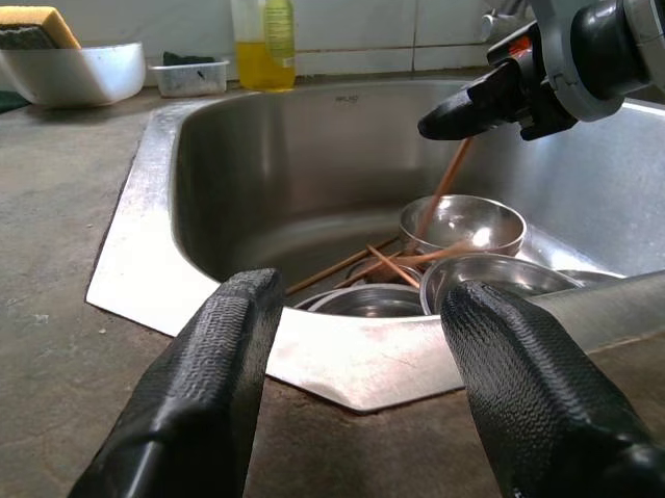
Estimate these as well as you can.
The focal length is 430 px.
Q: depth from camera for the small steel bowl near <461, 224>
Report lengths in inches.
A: Looks like 21.7 inches.
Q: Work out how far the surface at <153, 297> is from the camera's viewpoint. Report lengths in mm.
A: 145 millimetres or so.
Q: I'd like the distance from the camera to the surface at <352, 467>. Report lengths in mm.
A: I'd estimate 90 millimetres.
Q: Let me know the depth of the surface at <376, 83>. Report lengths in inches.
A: The camera is 21.7 inches from the surface at <376, 83>.
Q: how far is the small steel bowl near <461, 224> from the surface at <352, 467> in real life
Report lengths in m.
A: I get 0.495 metres.
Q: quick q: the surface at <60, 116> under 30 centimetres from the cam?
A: no
